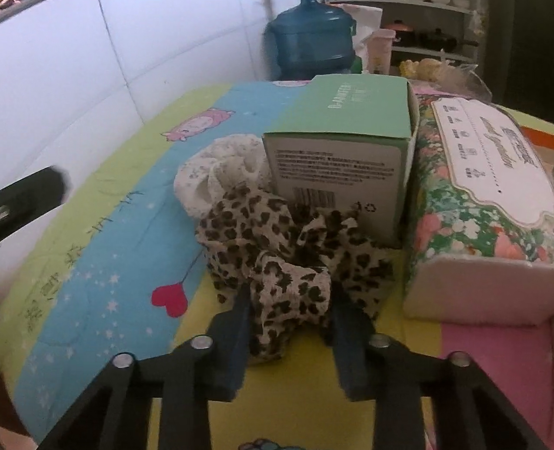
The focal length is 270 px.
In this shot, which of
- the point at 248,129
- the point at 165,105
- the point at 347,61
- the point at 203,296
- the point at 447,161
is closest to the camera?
the point at 447,161

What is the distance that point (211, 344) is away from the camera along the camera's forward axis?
0.249 feet

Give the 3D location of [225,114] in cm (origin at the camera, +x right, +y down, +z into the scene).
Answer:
(-6.4, -13.3, 30.2)

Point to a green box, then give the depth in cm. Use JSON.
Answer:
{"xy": [342, 150], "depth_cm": 10.4}

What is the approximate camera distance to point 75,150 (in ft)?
0.877

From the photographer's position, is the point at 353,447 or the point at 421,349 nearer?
the point at 353,447

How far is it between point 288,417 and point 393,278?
80mm

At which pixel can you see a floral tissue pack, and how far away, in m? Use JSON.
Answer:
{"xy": [490, 203], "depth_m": 0.072}

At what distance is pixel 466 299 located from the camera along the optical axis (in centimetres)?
8.0

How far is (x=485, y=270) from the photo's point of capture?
6.5 cm

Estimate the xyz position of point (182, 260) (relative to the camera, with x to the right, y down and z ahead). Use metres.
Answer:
(-0.059, 0.022, 0.160)

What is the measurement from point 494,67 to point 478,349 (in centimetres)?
202.2

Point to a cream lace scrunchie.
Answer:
(216,168)

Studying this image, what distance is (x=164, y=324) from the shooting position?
0.132 m

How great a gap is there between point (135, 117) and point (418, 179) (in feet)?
1.340

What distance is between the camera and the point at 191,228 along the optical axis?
179 mm

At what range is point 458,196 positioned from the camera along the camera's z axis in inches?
3.15

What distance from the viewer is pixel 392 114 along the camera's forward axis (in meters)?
0.104

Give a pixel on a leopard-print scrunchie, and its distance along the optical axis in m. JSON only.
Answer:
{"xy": [286, 259], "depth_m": 0.121}

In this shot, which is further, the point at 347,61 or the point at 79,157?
the point at 347,61

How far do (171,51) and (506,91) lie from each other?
180.9 cm
